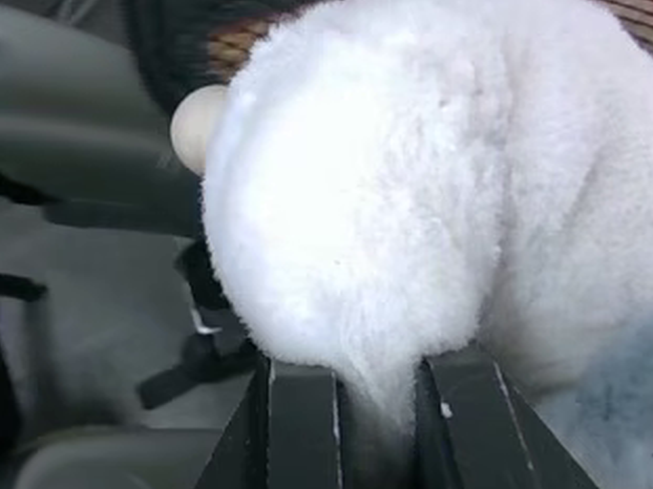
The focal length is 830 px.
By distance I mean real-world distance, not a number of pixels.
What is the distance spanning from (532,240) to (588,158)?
11mm

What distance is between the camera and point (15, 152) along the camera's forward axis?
1.339ft

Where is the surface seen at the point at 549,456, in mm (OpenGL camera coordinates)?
(20, -19, -74)

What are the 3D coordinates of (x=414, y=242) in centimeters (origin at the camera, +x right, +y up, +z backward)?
(0.9, 0.0, -8.3)

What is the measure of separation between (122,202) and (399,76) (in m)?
0.428

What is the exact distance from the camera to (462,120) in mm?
88

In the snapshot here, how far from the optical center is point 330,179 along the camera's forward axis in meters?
0.083

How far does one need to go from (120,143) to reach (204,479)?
0.409m

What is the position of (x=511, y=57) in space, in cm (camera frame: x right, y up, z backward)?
(2.0, 2.1, -9.5)

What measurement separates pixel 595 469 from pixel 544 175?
3.6 cm

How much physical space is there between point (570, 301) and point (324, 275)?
0.033 meters

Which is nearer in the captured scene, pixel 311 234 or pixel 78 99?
pixel 311 234

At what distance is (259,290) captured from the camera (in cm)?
8.7

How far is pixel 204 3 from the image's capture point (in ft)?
0.644

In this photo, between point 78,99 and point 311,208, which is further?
point 78,99

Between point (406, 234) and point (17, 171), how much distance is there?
37.7cm

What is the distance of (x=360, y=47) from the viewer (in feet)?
0.294

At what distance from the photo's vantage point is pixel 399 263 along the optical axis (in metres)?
0.082

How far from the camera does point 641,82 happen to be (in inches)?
4.04

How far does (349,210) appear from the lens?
0.083 metres
